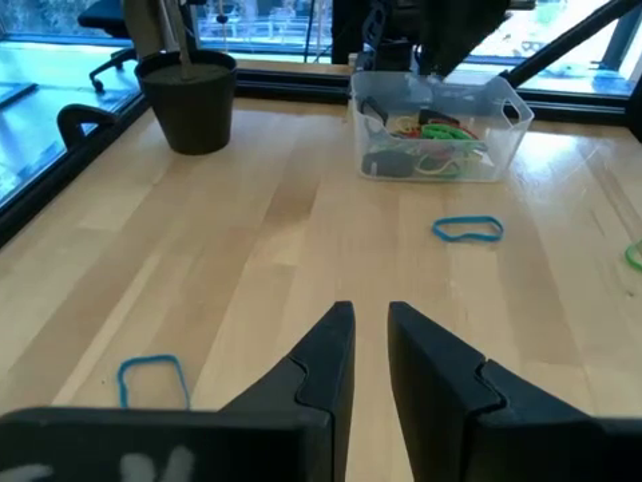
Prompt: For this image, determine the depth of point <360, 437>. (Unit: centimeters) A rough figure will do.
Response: 29 centimeters.

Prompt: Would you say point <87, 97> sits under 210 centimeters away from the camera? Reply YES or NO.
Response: NO.

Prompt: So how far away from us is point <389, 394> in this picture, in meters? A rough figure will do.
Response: 0.31 meters.

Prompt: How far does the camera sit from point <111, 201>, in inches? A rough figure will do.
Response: 19 inches.

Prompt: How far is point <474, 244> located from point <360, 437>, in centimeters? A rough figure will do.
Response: 23 centimeters.

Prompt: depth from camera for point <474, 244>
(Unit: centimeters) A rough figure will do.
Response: 44 centimeters.

